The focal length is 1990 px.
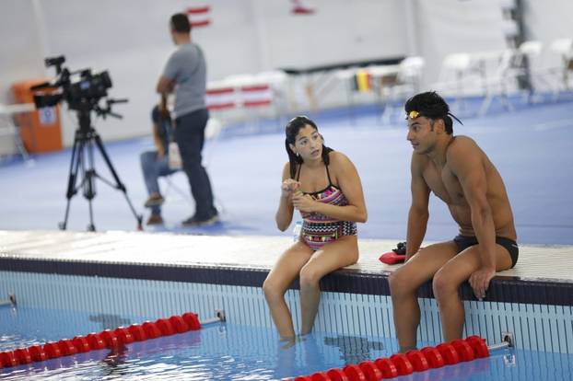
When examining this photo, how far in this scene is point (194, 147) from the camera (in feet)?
58.4

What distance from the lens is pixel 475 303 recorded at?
9.20 m

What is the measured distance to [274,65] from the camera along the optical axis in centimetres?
4850

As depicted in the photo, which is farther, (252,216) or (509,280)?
(252,216)

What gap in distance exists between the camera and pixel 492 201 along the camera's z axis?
357 inches

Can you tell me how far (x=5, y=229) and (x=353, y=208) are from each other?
408 inches

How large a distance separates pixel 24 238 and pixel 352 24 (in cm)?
3531

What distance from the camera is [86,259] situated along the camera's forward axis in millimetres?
13555

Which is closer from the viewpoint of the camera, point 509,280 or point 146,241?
point 509,280

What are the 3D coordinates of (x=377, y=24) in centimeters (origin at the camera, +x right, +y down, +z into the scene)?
(235, -430, 5150)

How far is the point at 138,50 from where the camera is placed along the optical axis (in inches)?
1721

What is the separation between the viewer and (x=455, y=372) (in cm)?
872

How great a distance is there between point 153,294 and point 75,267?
1.06 m

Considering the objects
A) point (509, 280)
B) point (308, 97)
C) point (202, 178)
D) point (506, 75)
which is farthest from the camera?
point (308, 97)

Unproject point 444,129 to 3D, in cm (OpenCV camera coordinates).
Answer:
(72, -28, 911)

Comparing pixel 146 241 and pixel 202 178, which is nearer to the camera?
pixel 146 241

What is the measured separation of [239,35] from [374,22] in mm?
5558

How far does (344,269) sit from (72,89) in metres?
7.16

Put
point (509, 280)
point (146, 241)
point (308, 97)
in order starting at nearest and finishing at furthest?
point (509, 280) < point (146, 241) < point (308, 97)

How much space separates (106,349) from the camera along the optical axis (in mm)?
11133

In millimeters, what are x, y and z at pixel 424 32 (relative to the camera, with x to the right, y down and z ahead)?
(3463, -3973, 50031)

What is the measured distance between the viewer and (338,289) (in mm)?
10430

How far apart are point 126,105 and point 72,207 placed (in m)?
20.8
